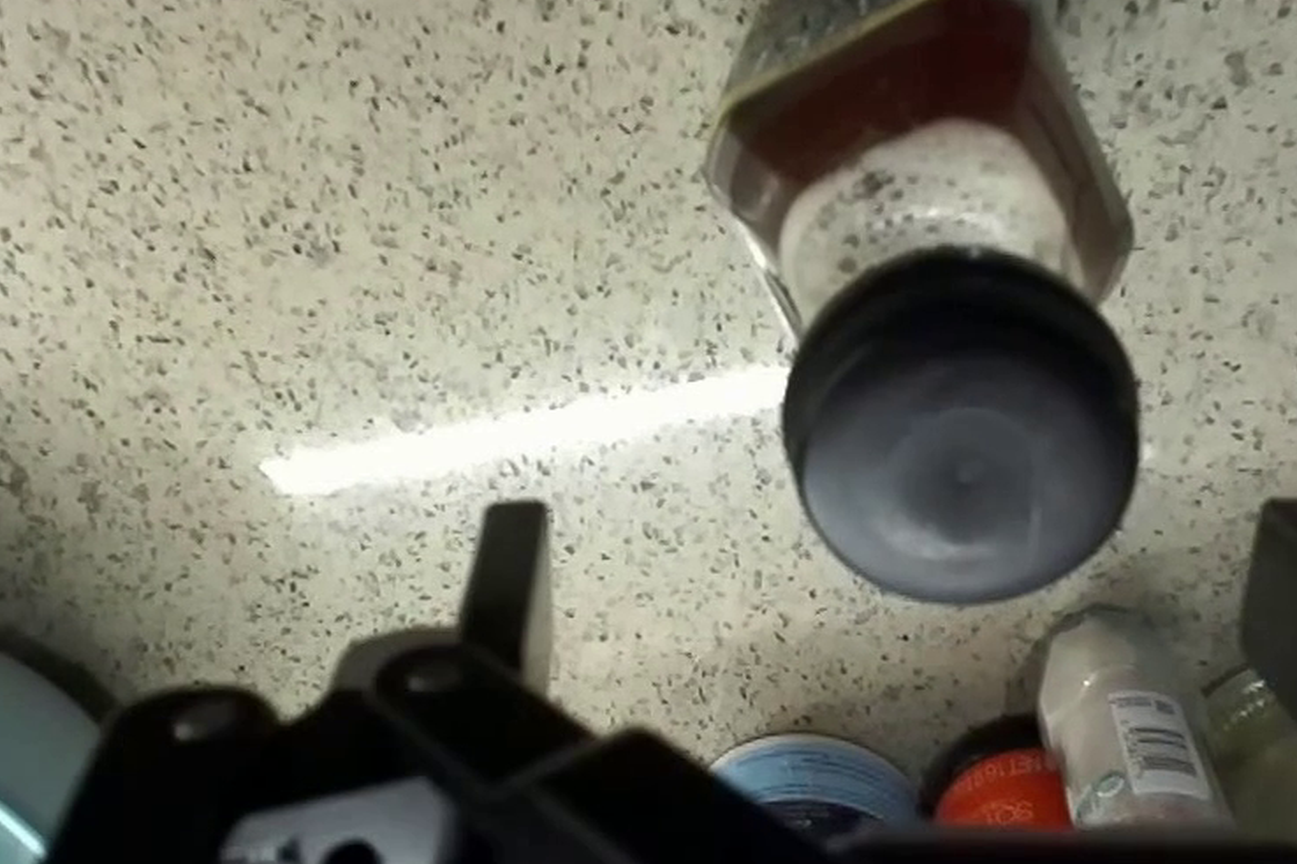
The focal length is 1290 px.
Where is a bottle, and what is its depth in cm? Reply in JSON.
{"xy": [1116, 708], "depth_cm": 35.8}
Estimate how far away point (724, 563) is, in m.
0.41
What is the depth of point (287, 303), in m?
0.39
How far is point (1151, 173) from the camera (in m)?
0.34
